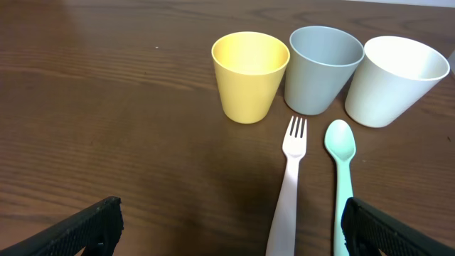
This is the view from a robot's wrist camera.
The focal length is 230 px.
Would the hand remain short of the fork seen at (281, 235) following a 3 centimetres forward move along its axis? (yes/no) yes
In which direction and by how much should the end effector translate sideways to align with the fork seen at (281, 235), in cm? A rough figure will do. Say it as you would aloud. right by five centimetres
